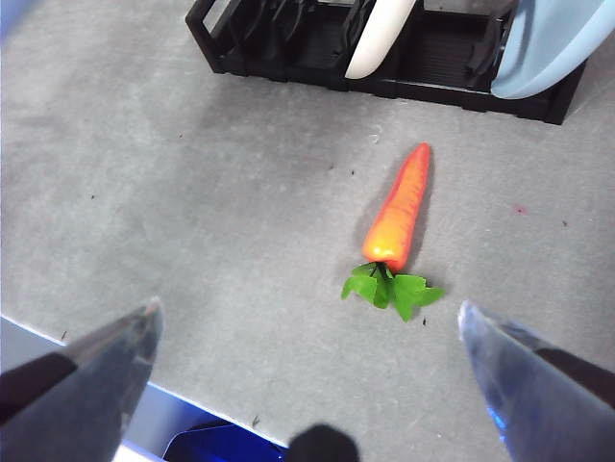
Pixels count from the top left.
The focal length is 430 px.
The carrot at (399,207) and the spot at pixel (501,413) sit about 27.6 cm from each other.
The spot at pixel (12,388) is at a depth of 8.0 cm.
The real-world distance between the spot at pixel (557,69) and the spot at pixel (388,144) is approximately 16.2 cm.
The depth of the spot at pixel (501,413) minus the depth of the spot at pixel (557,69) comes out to -21.0 cm.
